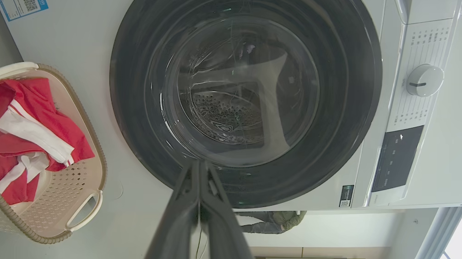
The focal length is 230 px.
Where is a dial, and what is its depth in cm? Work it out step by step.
Position in the image: (423, 80)
Edge pixels: (408, 76), (441, 84)
Size in pixels = √((441 - 408)² + (84 - 76)²) = 34 px
Actual size ≈ 4.6 cm
Depth = focal length · actual size / size in pixels = 230 · 4.6 / 34 = 31.1 cm
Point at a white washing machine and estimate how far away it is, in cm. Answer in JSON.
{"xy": [91, 29], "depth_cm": 31.8}
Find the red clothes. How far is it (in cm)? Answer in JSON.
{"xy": [27, 124], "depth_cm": 29.6}
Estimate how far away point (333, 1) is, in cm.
26.8
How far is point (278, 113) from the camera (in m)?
0.373
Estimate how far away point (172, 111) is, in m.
0.397
